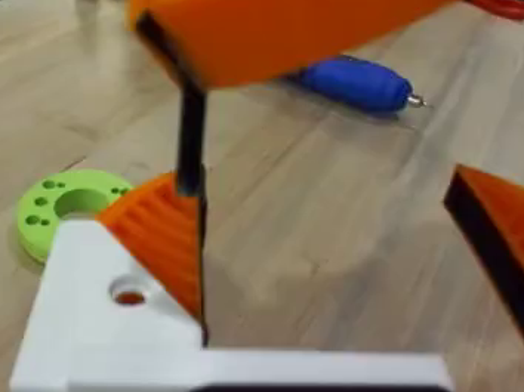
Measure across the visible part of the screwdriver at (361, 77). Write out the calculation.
Actual size ≈ 4.8 cm
Edge pixels: (351, 106), (368, 60)
Size in the image = √((368 - 351)² + (106 - 60)²) = 49 px
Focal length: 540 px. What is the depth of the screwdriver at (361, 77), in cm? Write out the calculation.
Distance = focal length × actual size / size in the image = 540 × 4.8 / 49 = 52.9 cm
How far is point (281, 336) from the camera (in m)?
0.336
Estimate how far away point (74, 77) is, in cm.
56.6
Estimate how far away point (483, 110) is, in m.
0.578
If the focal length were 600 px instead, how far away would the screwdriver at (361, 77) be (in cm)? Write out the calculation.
Distance = focal length × actual size / size in the image = 600 × 4.8 / 49 = 58.8 cm
